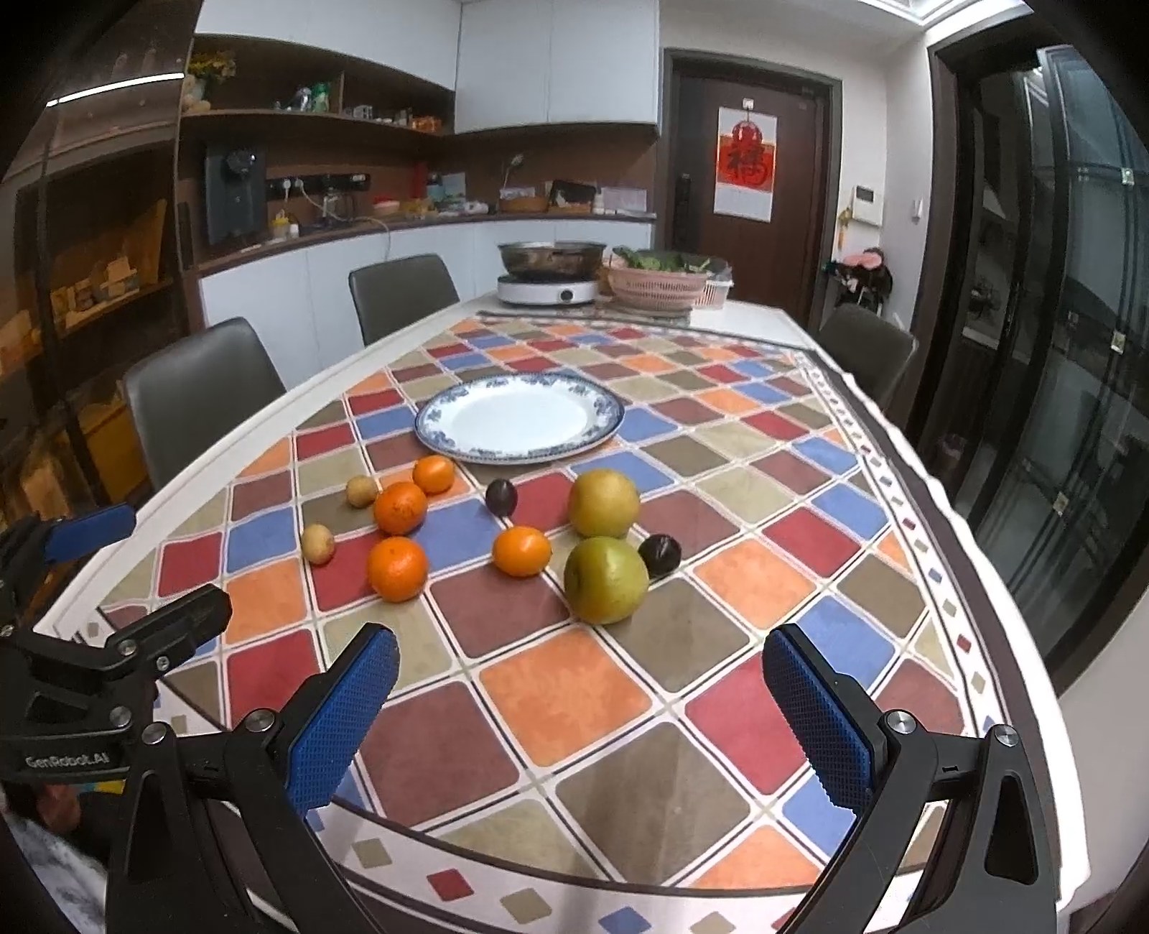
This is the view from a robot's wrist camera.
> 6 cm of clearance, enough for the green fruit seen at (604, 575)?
Yep.
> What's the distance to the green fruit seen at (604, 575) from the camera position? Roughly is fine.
23 cm.
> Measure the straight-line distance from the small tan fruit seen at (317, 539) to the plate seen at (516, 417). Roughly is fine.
26 cm.
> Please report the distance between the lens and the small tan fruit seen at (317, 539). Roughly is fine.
27 cm.
